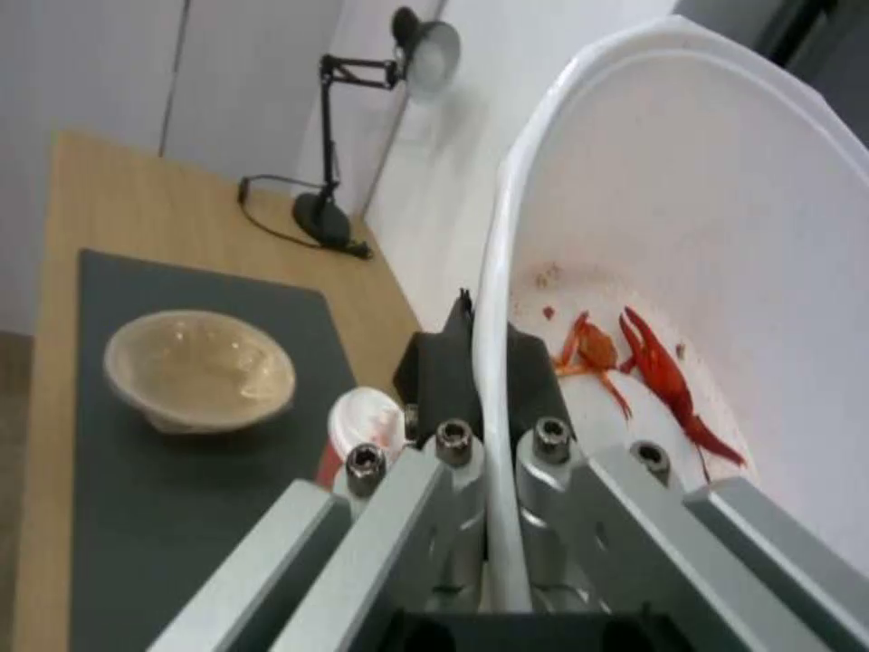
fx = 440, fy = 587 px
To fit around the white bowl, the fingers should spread 15.0cm.
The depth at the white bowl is 59.2cm.
